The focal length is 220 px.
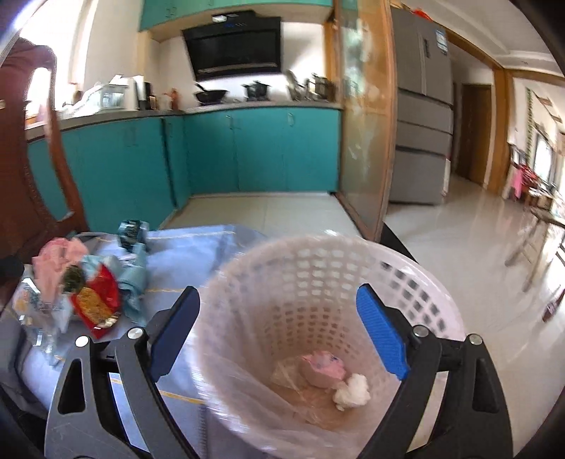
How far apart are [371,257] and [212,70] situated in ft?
7.505

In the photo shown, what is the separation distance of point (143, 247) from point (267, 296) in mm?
220

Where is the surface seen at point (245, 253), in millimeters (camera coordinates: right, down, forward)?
(-44, 30, 271)

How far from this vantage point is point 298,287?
0.307m

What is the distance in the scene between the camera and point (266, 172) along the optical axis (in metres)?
1.771

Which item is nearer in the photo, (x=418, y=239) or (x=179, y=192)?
(x=418, y=239)

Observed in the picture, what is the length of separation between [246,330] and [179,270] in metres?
0.146

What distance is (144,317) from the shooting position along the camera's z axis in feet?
0.721

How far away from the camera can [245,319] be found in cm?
26.3

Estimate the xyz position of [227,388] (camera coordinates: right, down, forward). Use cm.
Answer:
(-4.1, 12.7, 13.5)

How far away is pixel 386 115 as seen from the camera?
858mm

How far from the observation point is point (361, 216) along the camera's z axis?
132.2 cm

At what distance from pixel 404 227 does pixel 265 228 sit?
1.005 m

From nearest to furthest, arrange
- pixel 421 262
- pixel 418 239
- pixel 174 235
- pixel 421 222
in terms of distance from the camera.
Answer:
pixel 174 235 → pixel 421 262 → pixel 418 239 → pixel 421 222

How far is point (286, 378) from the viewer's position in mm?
315

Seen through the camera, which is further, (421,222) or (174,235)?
(421,222)

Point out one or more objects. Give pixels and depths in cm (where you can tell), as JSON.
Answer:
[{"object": "white basket", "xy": [437, 282], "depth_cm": 21.2}, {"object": "pink wrapper", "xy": [322, 365]}, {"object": "white paper ball", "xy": [352, 388], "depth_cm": 27.3}]

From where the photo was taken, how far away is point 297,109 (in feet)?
5.011
